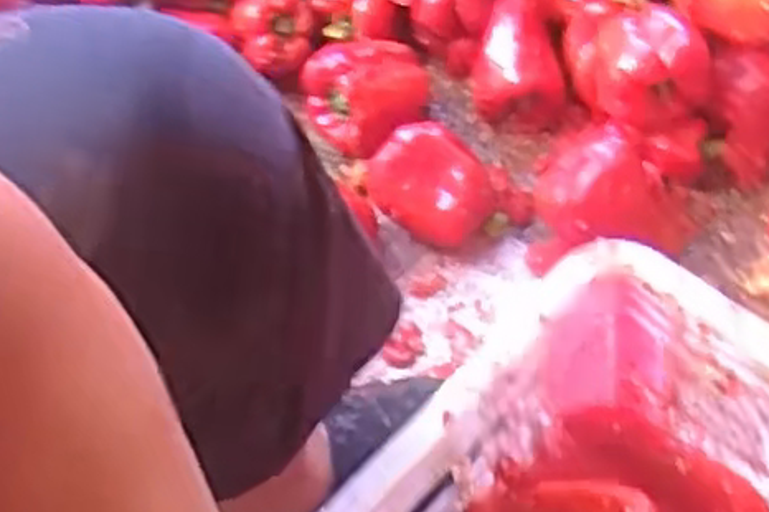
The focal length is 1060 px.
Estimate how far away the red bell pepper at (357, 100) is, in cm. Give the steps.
Opposite edges: (301, 97), (430, 97)
True size ≈ 10.9 cm
Apparent size = 430 - 301 = 129 px
Depth = focal length · true size / apparent size = 1060 · 10.9 / 129 = 89.6 cm
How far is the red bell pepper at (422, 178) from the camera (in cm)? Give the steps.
Opposite edges: (384, 143), (482, 232)
True size ≈ 10.8 cm
Apparent size = √((482 - 384)² + (232 - 143)²) = 132 px
Depth = focal length · true size / apparent size = 1060 · 10.8 / 132 = 86.7 cm
